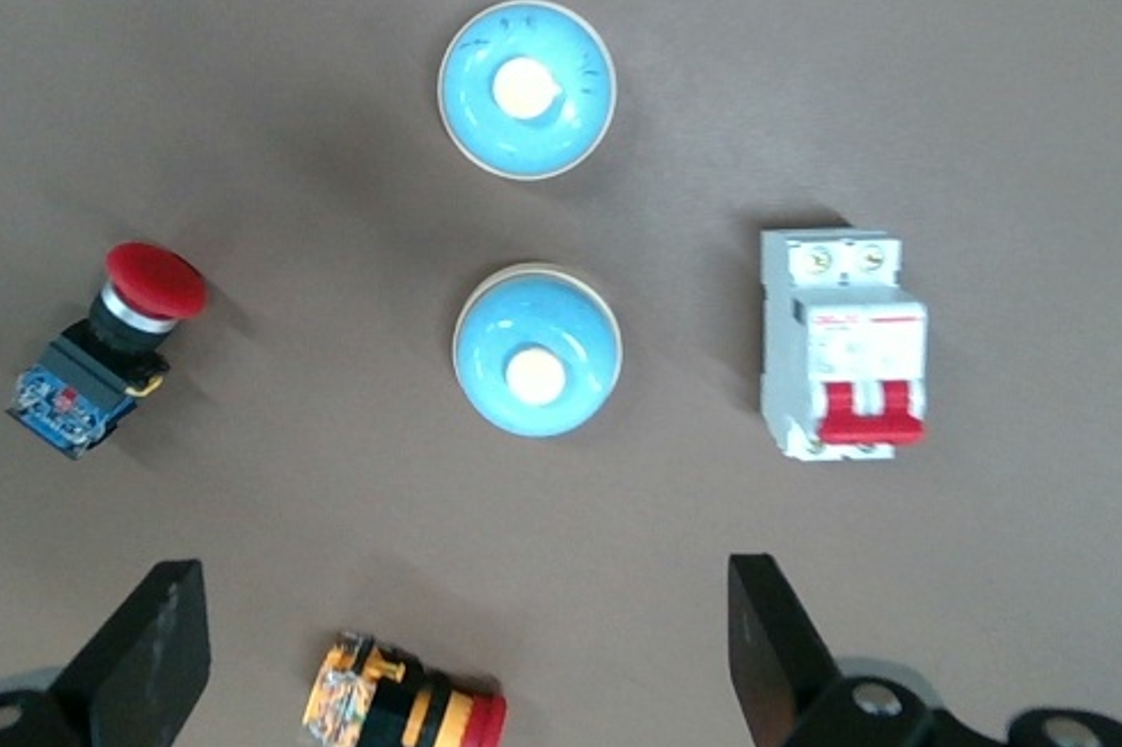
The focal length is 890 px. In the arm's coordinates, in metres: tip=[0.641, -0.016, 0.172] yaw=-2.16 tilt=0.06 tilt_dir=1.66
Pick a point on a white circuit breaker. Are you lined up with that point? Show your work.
White circuit breaker: pixel (843, 326)
Where the gripper would land: (509, 359)
Offset right in the image ≈ 0.104 m
Offset up in the image ≈ 0.017 m
Image right, in the arm's axes = (cos(yaw), sin(yaw)) = (cos(-2.16), sin(-2.16)) = (-0.556, -0.831)
Image up, in the arm's axes = (-sin(yaw), cos(yaw)) = (0.831, -0.556)
Move = offset right * image right + offset up * image up = 0.104 * (-0.556, -0.831) + 0.017 * (0.831, -0.556) = (-0.044, -0.096) m
Target = tip + move = (0.641, -0.016) + (-0.044, -0.096) = (0.597, -0.112) m
Distance to move = sqrt((-0.044)^2 + (-0.096)^2) = 0.106 m
Lined up (within 0.02 m)? 0.106 >= 0.02, so no
